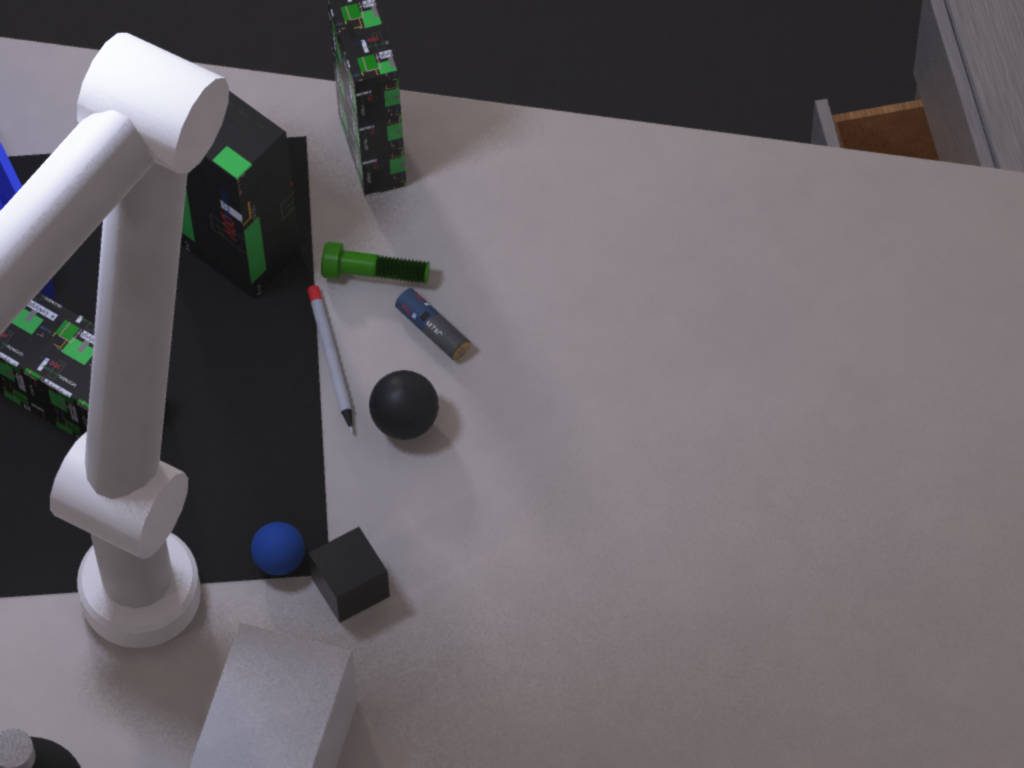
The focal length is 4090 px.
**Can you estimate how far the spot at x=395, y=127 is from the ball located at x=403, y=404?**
roughly 0.24 m

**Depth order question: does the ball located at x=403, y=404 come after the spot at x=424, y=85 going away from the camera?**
Nope.

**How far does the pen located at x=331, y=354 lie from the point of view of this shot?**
Somewhere near 3.37 m.

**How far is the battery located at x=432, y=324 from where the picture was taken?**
I'd say 3.37 m.

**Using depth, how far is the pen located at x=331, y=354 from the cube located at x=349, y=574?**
They're about 0.22 m apart.

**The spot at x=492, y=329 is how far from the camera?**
The spot at x=492, y=329 sits about 3.39 m away.

